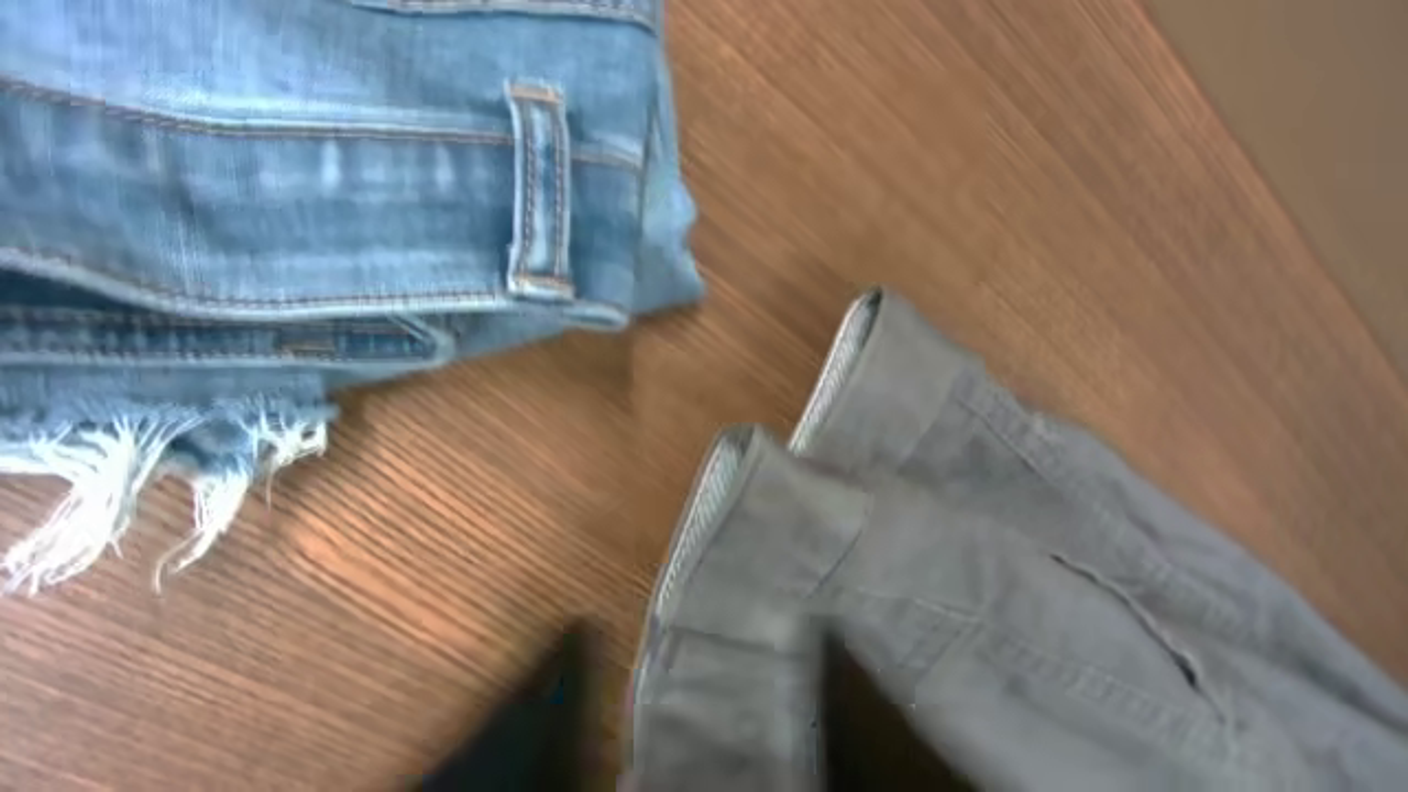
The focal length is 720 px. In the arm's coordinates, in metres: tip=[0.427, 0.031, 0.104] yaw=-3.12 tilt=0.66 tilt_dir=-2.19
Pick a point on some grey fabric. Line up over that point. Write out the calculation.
Grey fabric: pixel (1103, 658)
Spot straight below the gripper: (525, 538)
Gap right in the picture ≈ 0.240 m
Gap up in the picture ≈ -0.062 m
Picture right, in the arm's axes = (cos(yaw), sin(yaw)) = (cos(-3.12), sin(-3.12)) = (-1.000, -0.022)
Picture up, in the arm's axes = (-sin(yaw), cos(yaw)) = (0.022, -1.000)
Move = gap right · picture right + gap up · picture up = 0.240 · (-1.000, -0.022) + (-0.062) · (0.022, -1.000) = (-0.241, 0.057) m
Goal = tip + move = (0.427, 0.031) + (-0.241, 0.057) = (0.186, 0.088) m
Distance to move = √((-0.241)² + 0.057²) = 0.248 m
Lined up already (within 0.02 m)? 0.248 ≥ 0.02, so no
